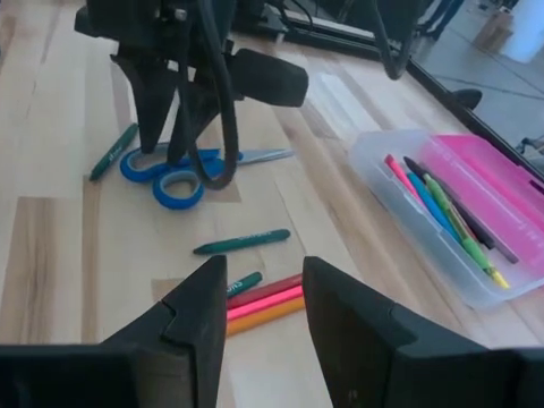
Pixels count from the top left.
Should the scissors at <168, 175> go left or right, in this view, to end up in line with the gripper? Right.
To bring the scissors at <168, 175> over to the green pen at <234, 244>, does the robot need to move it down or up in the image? Down.
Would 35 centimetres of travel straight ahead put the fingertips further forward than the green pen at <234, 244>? Yes.
